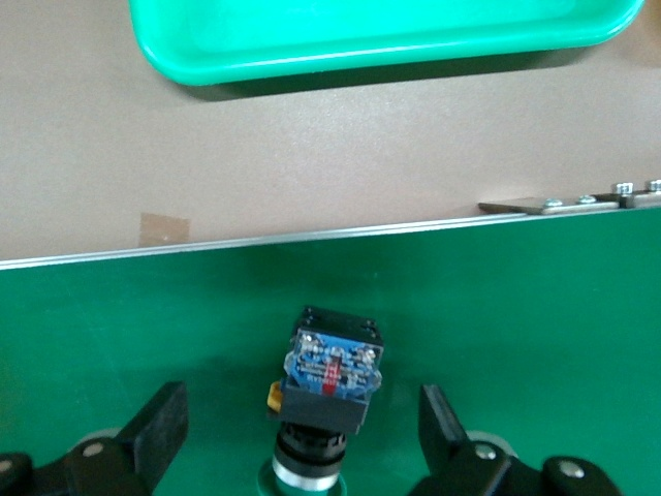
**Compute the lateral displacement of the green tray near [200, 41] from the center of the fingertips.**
Left: 6.1 centimeters

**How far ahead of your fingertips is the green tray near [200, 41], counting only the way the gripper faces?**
About 7.2 centimeters

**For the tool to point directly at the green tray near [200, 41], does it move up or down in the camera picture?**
Up

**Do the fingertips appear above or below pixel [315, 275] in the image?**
Below

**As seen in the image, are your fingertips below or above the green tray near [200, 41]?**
Below

